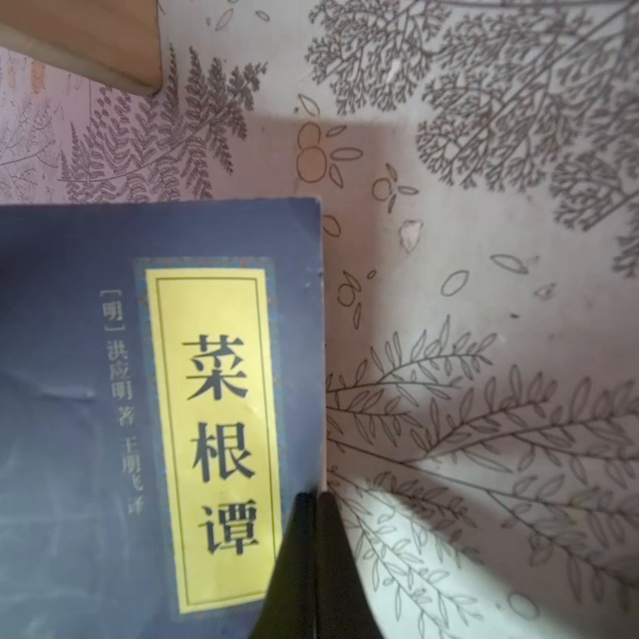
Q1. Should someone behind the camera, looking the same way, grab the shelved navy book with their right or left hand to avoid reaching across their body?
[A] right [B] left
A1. B

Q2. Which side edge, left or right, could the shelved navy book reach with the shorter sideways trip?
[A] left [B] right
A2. A

